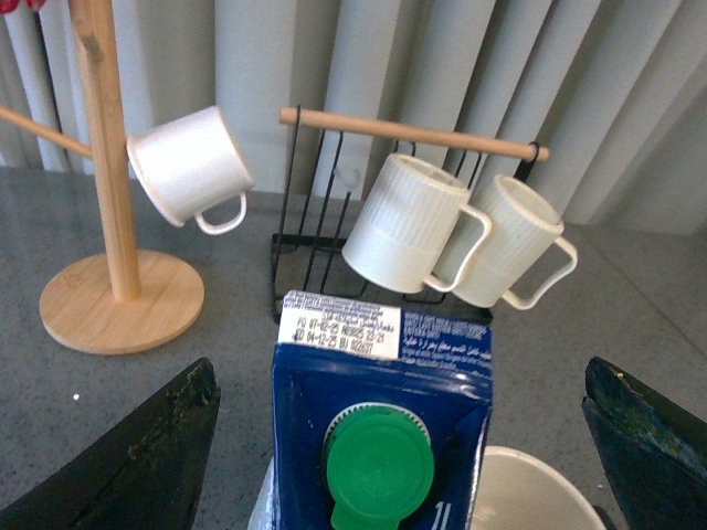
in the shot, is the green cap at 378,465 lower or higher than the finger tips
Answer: lower
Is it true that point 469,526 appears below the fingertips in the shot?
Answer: yes
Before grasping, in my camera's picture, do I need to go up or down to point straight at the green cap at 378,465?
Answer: down
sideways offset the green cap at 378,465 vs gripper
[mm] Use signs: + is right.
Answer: -2
